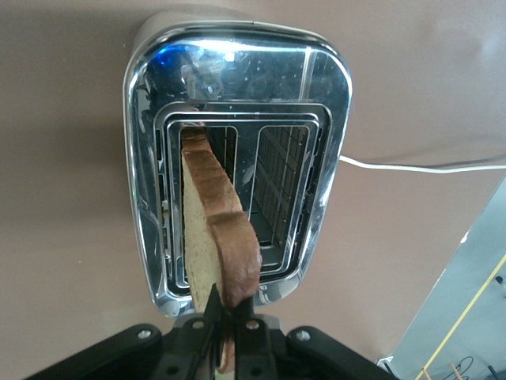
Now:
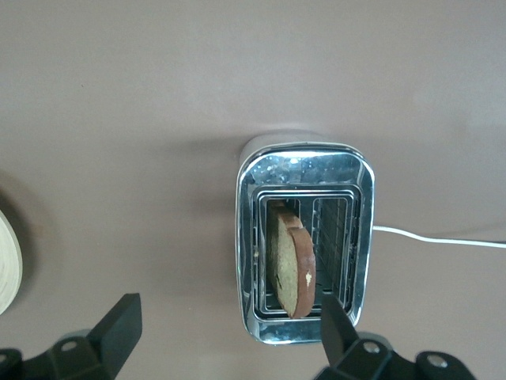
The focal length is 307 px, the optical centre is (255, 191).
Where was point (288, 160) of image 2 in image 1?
[221, 55]
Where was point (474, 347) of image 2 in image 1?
[385, 262]
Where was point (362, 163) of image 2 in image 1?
[340, 69]
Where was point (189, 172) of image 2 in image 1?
[45, 68]
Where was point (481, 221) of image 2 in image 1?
[420, 144]
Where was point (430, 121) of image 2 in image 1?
[397, 16]
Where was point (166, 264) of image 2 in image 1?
[32, 210]
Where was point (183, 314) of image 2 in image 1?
[71, 269]
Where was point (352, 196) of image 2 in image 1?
[317, 123]
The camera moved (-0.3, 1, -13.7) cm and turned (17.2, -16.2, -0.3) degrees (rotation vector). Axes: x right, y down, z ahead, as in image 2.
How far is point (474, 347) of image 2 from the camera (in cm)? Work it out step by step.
Match in image 1: (385, 262)
Lens distortion: small
With the camera's turn undone = (385, 262) rotated by (-17.2, 16.2, 0.3) degrees = (536, 400)
Shift in x = 536 - 474 = 62 px
Pixels from centre = 536 - 255 = 281 px
Depth = (focal length * move right - pixels from centre * move ahead) / shift = (307 * (-0.3) - 281 * (-13.7)) / 62 = (-92.1 - (-3849.7)) / 62 = 3757.6 / 62 = 60.6 cm
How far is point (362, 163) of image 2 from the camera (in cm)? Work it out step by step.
Match in image 1: (340, 69)
Lens distortion: small
With the camera's turn undone = (340, 69) rotated by (-17.2, 16.2, 0.3) degrees = (434, 160)
Shift in x = 434 - 362 = 72 px
Pixels from centre = 434 - 255 = 179 px
Depth = (focal length * move right - pixels from centre * move ahead) / shift = (307 * (-0.3) - 179 * (-13.7)) / 72 = (-92.1 - (-2452.3)) / 72 = 2360.2 / 72 = 32.8 cm
